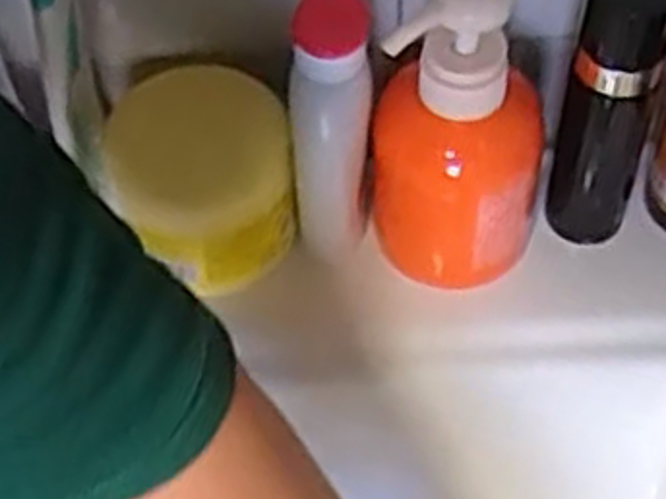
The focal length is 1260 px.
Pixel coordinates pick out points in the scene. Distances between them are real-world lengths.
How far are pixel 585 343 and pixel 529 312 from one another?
0.028m

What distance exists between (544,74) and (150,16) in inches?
7.18

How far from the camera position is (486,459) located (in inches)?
22.32

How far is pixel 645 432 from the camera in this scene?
553mm

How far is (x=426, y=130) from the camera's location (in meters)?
0.518

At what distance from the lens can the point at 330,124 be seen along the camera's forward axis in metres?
0.502

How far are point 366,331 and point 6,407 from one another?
29.1 cm

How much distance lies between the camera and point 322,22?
18.82 inches

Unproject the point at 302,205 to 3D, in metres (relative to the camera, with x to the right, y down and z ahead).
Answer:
(-0.013, -0.020, 0.548)

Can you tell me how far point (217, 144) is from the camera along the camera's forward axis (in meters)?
0.543

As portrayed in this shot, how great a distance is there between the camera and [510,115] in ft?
1.754

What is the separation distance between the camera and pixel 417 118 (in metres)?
0.520

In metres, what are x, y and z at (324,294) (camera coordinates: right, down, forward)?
(-0.004, 0.020, 0.575)

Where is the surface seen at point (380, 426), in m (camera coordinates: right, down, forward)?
(0.022, 0.080, 0.584)

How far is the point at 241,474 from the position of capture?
1.258ft
